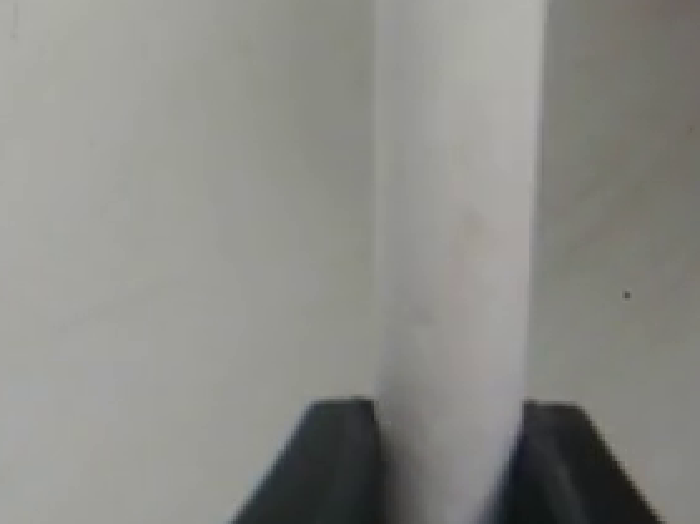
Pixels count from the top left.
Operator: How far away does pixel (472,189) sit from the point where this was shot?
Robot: 96 millimeters
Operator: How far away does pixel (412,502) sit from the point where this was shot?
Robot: 108 millimeters
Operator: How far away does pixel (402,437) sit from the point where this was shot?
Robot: 106 millimeters
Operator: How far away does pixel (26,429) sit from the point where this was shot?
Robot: 368 millimeters
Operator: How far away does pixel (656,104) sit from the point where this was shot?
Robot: 272 millimeters
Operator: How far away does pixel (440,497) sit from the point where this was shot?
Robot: 107 millimeters
